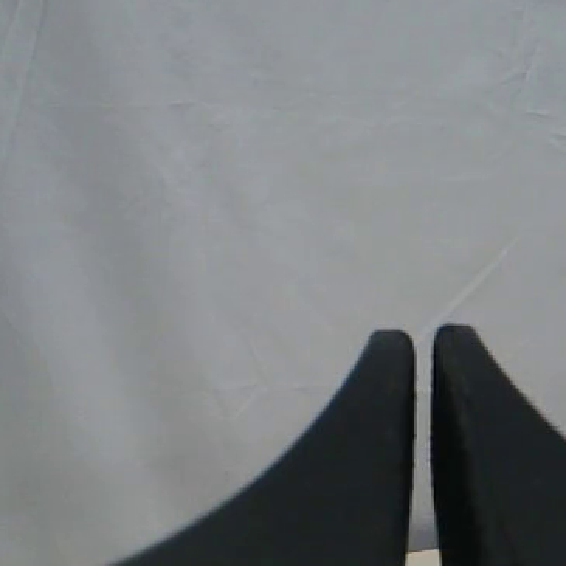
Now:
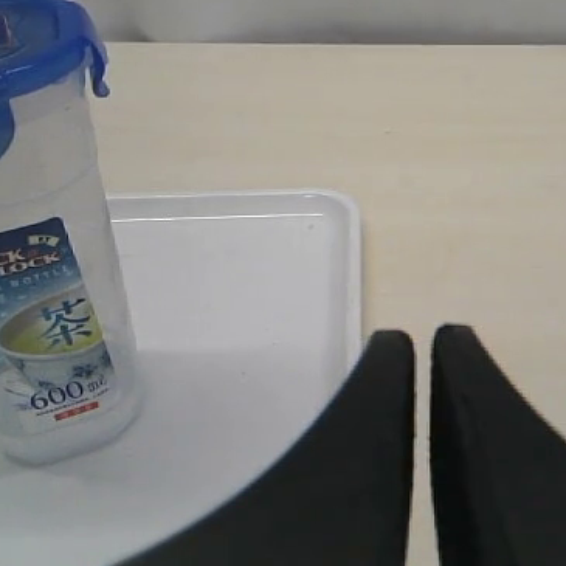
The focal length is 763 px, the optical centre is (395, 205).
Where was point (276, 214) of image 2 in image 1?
out of view
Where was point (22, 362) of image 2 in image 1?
out of view
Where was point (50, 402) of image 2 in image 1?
out of view
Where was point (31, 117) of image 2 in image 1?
out of view
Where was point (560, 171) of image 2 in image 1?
out of view
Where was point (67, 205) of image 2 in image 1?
out of view
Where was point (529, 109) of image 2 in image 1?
out of view
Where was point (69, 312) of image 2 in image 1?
out of view
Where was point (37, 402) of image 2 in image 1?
out of view
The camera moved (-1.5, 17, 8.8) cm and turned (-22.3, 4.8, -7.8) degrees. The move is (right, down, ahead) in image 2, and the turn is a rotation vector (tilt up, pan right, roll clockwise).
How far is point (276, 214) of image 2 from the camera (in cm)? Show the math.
Same point in image 1: out of view, so can't triangulate
Depth ≈ 47.4 cm
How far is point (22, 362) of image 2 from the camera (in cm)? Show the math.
Same point in image 1: out of view, so can't triangulate
Depth ≈ 28.8 cm
